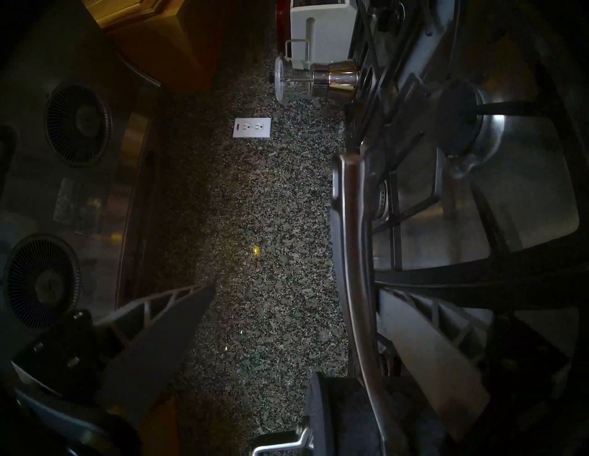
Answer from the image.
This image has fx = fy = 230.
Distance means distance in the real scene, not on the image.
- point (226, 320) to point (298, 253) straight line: 25.1 cm
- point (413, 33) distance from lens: 21.9 cm
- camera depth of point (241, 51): 73.4 cm
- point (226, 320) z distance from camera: 54.9 cm
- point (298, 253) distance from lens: 58.0 cm
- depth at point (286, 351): 53.0 cm
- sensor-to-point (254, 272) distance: 57.3 cm
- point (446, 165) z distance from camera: 19.1 cm
